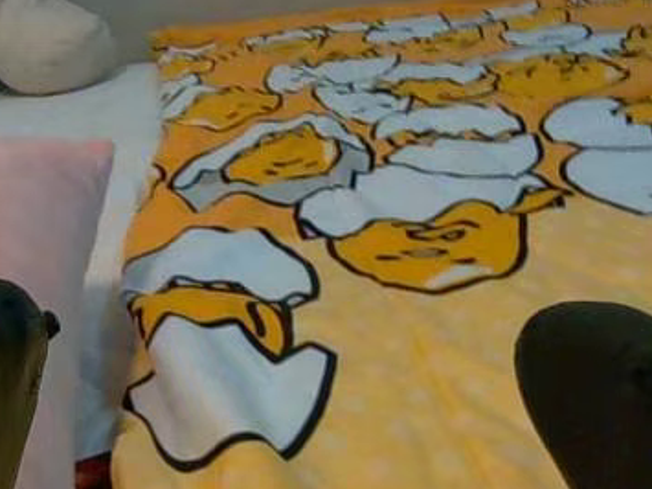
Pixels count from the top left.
(1) the depth at the spot at pixel (419, 372), in centimetres?
Solution: Depth: 37cm.
(2) the depth at the spot at pixel (22, 105), in centimetres?
Solution: Depth: 99cm.
(3) the depth at the spot at pixel (202, 210), in centimetres?
Solution: Depth: 56cm.
(4) the depth at the spot at pixel (305, 427), in centimetres?
Solution: Depth: 33cm.
(5) the depth at the spot at pixel (184, 34), in centimetres?
Solution: Depth: 119cm.
(6) the depth at the spot at pixel (485, 478), in centimetres?
Solution: Depth: 30cm.
